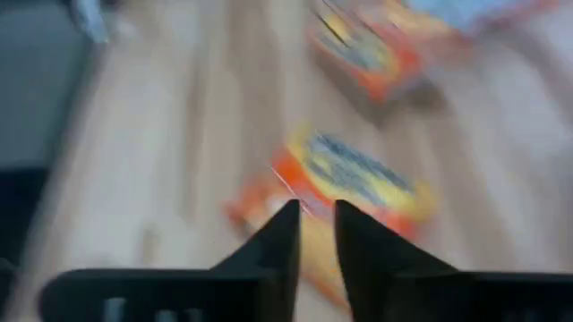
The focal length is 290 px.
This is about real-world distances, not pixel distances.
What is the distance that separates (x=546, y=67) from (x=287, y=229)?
1.216 feet

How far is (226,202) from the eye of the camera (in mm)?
252

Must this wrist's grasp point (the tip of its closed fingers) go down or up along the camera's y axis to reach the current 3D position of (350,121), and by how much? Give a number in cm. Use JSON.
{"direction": "up", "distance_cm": 5.9}

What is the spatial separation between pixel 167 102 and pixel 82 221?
0.14 metres

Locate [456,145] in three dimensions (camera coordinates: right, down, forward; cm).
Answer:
(15.3, -1.6, 26.9)

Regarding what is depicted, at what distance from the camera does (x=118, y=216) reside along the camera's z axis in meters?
0.25

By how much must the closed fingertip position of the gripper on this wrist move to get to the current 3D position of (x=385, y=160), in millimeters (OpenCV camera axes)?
(75, -21, 155)

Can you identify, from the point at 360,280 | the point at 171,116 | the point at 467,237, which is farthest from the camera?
the point at 171,116

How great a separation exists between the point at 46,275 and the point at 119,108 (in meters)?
0.17

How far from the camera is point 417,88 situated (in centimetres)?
30.0

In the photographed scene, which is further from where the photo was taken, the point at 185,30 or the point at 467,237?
the point at 185,30

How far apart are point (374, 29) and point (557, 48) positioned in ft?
0.69

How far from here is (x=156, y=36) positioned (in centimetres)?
34.7

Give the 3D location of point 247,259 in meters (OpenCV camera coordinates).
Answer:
(-0.009, 0.021, 0.063)

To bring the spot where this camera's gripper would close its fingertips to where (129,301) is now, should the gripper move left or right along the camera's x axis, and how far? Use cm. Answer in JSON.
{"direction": "left", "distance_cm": 3.0}

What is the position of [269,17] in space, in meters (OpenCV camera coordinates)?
(-0.026, -0.174, 0.347)

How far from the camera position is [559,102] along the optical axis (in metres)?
0.28

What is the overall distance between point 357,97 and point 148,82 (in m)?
0.23

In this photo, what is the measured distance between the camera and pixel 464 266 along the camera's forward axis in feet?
0.72

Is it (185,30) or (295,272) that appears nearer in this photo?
(295,272)

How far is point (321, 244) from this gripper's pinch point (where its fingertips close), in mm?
104

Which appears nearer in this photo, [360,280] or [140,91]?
[360,280]

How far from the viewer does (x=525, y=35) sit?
32.7cm

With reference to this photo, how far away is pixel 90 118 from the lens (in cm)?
29.8

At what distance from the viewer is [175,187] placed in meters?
0.26

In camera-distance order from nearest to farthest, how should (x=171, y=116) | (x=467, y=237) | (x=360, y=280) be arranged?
(x=360, y=280), (x=467, y=237), (x=171, y=116)

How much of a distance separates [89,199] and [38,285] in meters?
0.08
